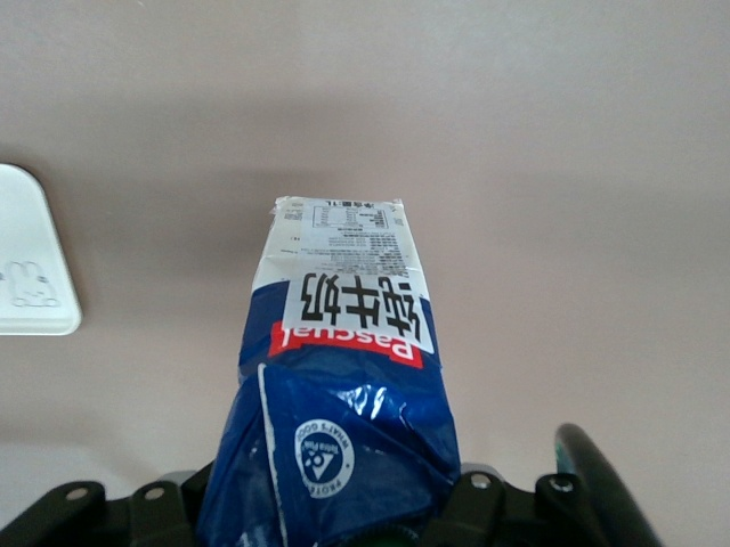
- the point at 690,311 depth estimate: 549 mm
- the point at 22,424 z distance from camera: 656 mm
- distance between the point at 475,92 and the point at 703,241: 323 mm
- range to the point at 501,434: 645 mm
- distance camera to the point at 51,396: 631 mm
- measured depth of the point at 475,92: 446 mm
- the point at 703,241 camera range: 509 mm
